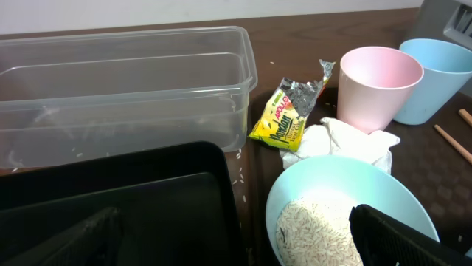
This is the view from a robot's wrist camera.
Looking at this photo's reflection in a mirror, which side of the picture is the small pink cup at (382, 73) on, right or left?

left

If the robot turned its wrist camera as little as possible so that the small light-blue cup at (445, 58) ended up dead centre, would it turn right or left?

right

